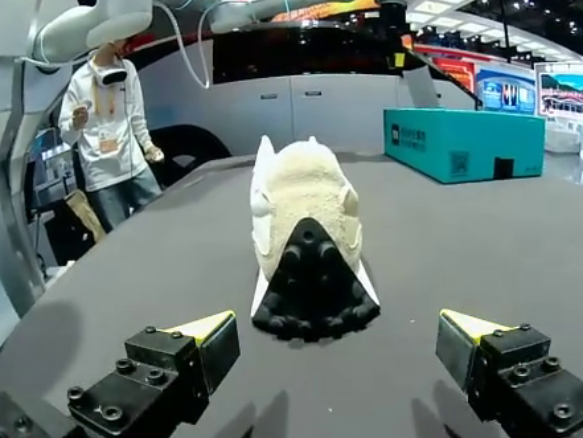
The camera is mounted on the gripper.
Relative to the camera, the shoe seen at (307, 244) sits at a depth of 0.15 metres.
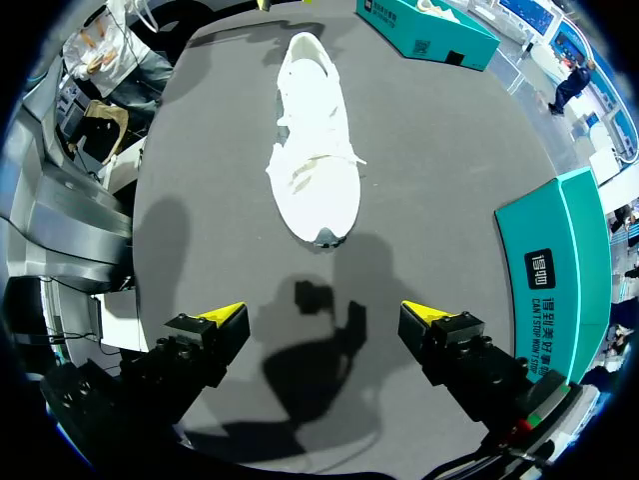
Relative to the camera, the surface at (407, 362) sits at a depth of 0.22 metres.
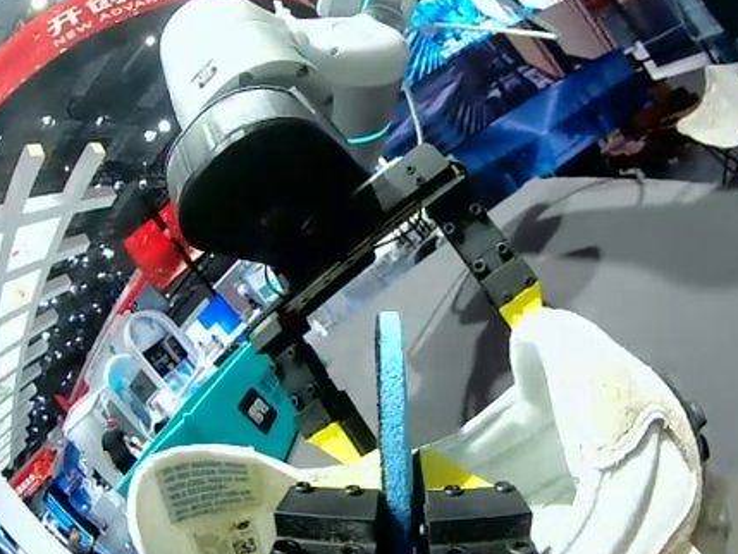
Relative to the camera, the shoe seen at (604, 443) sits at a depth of 0.06 metres.
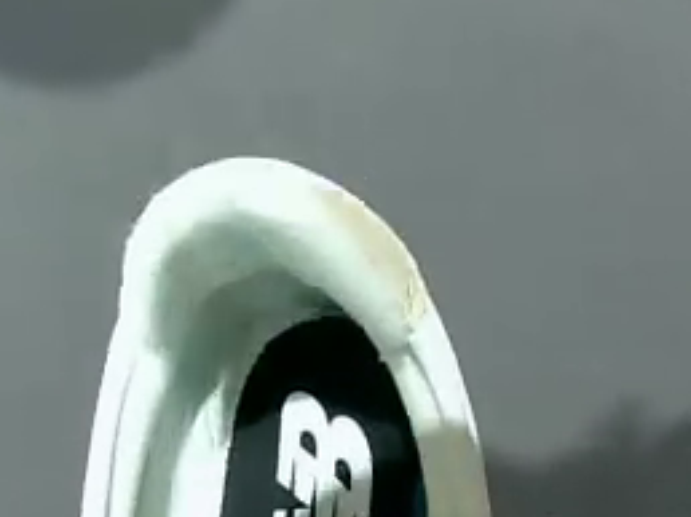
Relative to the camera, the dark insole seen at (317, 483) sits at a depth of 0.14 metres.
